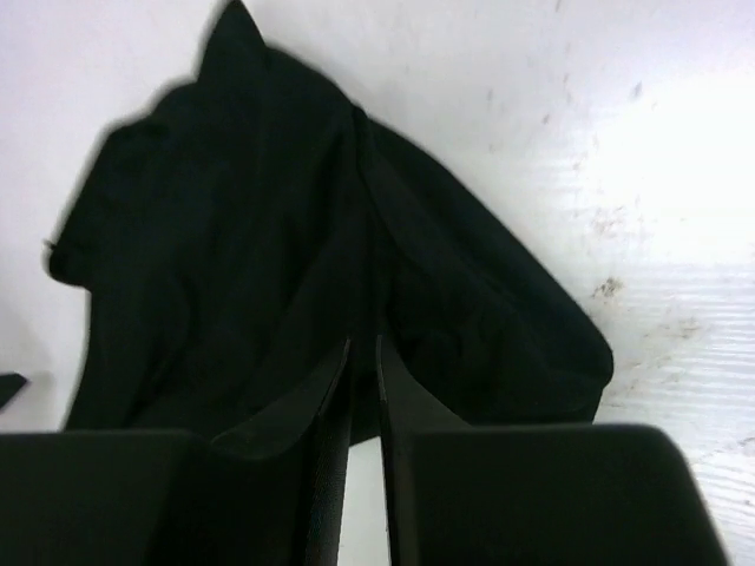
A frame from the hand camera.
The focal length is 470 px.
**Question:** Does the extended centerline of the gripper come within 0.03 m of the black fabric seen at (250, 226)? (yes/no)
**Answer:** no

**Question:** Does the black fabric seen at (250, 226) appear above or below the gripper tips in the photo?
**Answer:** above

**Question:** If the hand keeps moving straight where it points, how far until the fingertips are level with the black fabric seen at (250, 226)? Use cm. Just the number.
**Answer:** 11

